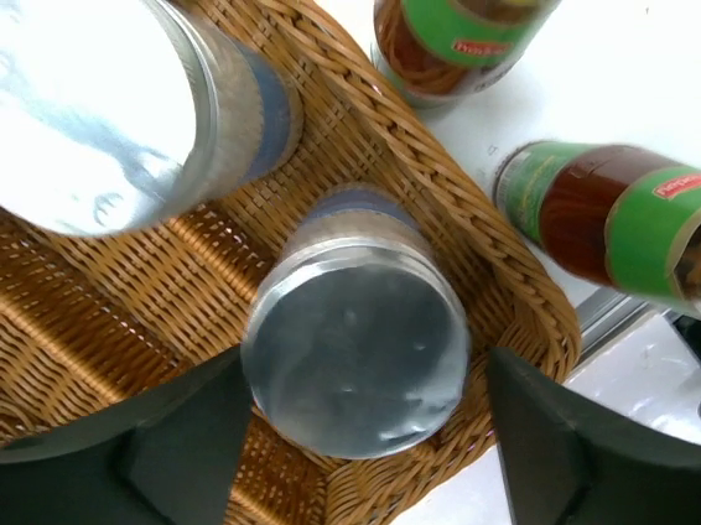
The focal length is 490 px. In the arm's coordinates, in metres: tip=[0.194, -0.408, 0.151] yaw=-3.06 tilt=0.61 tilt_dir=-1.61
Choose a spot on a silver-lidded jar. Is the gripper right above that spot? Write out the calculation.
Silver-lidded jar: pixel (356, 359)
Where the gripper would land: (369, 356)
Error right in the image ≈ -0.004 m
Error up in the image ≈ 0.010 m
Image right, in the arm's axes = (cos(yaw), sin(yaw)) = (cos(-3.06), sin(-3.06)) = (-0.997, -0.082)
Image up, in the arm's axes = (-sin(yaw), cos(yaw)) = (0.082, -0.997)
Move = error right · image right + error up · image up = -0.004 · (-0.997, -0.082) + 0.010 · (0.082, -0.997) = (0.005, -0.010) m
New position = tip + move = (0.194, -0.408) + (0.005, -0.010) = (0.199, -0.418) m
Length of the move = √(0.005² + (-0.010)²) = 0.011 m
Lined up (within 0.02 m)? 0.011 < 0.02, so yes
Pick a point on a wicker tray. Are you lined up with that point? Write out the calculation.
Wicker tray: pixel (496, 265)
Where the gripper would land: (369, 356)
Error right in the image ≈ 0.061 m
Error up in the image ≈ 0.011 m
Image right, in the arm's axes = (cos(yaw), sin(yaw)) = (cos(-3.06), sin(-3.06)) = (-0.997, -0.082)
Image up, in the arm's axes = (-sin(yaw), cos(yaw)) = (0.082, -0.997)
Move = error right · image right + error up · image up = 0.061 · (-0.997, -0.082) + 0.011 · (0.082, -0.997) = (-0.060, -0.016) m
New position = tip + move = (0.194, -0.408) + (-0.060, -0.016) = (0.134, -0.424) m
Length of the move = √((-0.060)² + (-0.016)²) = 0.062 m
Lined up (within 0.02 m)? 0.062 ≥ 0.02, so no
